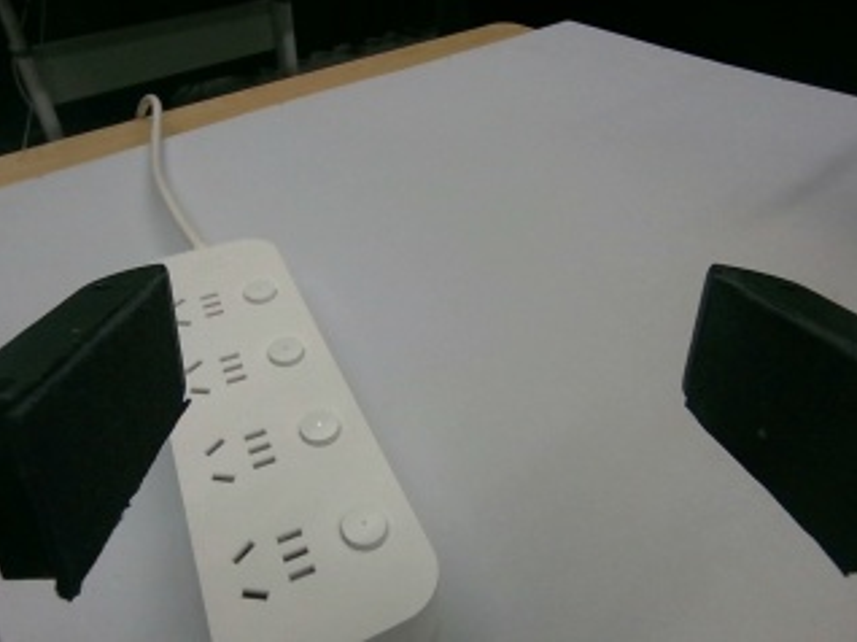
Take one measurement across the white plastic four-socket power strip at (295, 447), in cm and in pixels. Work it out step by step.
Real size ~ 6.7 cm
Endpoints: (179, 471), (370, 432)
Apparent size = sqrt((370 - 179)**2 + (471 - 432)**2) = 195 px
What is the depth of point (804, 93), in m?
0.541
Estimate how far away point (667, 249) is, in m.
0.350
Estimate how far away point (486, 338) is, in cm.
29.4
